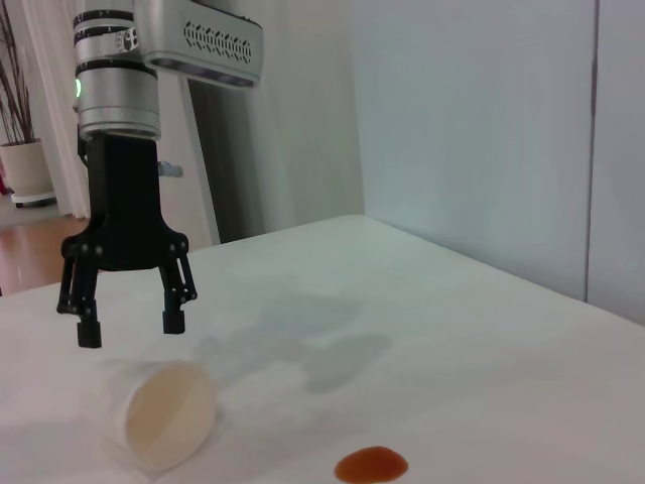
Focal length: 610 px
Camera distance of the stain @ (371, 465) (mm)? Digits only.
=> 409
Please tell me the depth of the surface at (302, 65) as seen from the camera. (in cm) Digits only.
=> 163.4
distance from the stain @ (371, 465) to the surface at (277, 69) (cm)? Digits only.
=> 152.4
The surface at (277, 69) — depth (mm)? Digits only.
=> 1774
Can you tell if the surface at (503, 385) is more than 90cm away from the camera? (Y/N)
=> N.
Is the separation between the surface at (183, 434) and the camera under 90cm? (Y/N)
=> Y.
